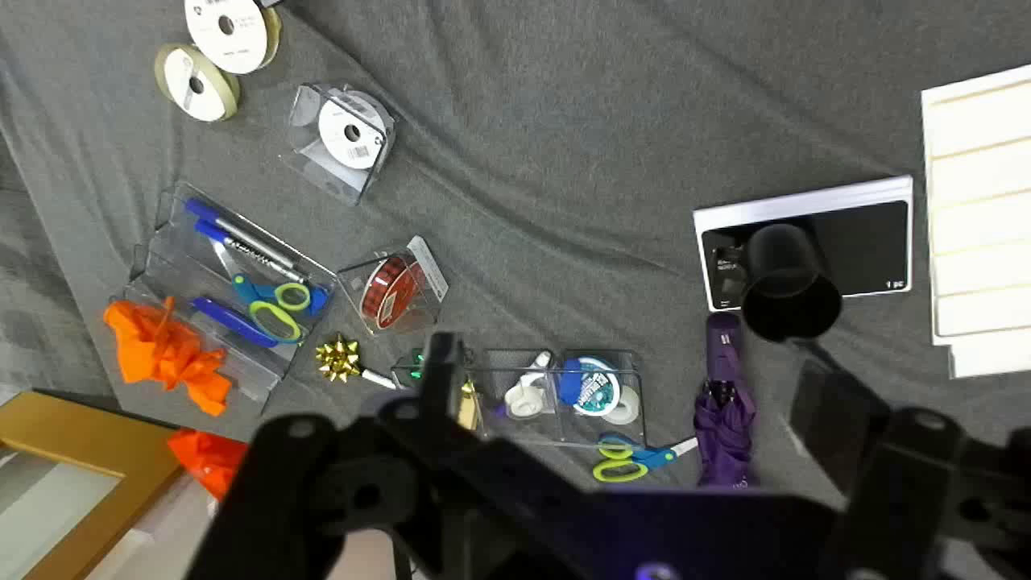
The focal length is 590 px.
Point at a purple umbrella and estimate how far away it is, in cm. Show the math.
Pixel: (725, 405)
Endpoints: (697, 397), (753, 402)
Apparent size = sqrt((753 - 697)^2 + (402 - 397)^2) = 56 px
Physical size ≈ 6.6 cm
Depth = focal length * physical size / apparent size = 590 * 6.6 / 56 = 69.5 cm
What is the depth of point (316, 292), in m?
0.822
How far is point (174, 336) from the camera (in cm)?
81.4
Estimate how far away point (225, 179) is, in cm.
78.0
